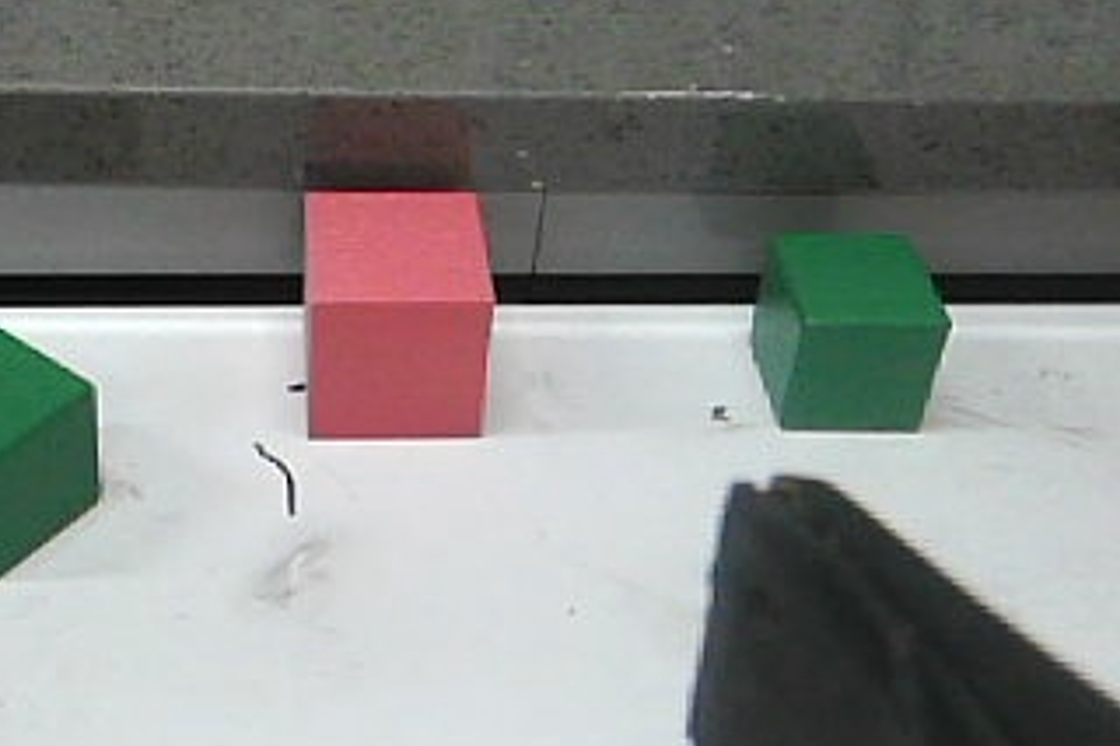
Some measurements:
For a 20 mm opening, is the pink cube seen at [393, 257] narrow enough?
no
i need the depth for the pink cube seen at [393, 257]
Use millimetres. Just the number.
558
